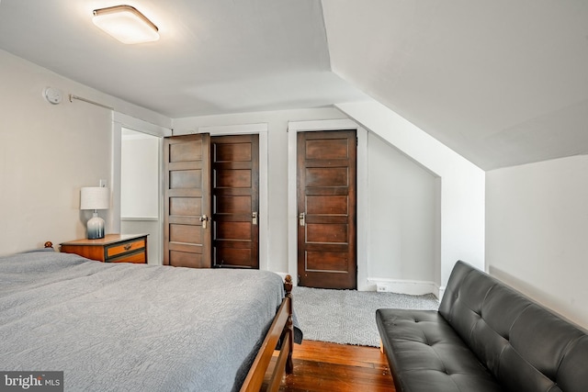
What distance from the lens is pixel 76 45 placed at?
2084 millimetres

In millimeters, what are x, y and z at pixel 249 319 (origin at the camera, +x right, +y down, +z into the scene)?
(-209, 581, 1261)

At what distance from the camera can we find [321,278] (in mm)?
3645

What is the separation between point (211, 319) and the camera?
3.67ft

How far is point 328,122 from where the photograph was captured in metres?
3.62

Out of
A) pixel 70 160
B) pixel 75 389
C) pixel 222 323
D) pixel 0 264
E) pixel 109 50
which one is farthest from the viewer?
pixel 70 160

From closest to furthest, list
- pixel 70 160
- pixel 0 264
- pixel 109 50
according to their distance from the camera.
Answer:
pixel 0 264, pixel 109 50, pixel 70 160

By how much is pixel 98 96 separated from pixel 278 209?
249 centimetres

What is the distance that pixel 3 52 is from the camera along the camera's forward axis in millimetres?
2160

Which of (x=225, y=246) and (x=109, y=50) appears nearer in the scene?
(x=109, y=50)

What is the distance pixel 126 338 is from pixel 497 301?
177cm

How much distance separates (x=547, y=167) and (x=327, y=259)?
261 cm

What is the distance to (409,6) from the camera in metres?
1.11

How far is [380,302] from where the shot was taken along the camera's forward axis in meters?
3.15

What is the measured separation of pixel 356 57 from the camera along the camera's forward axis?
6.46 feet

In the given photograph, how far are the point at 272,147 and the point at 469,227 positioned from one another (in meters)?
2.63

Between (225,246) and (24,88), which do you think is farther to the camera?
(225,246)

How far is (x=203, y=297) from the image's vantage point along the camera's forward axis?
1.37m

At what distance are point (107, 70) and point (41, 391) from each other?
269 cm

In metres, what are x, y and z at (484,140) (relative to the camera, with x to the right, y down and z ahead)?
(1.16, -0.34, 1.64)

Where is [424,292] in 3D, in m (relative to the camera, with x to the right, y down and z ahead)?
(1.65, 1.21, 3.38)

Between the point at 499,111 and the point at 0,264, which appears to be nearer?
the point at 499,111

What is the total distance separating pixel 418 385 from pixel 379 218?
96.3 inches
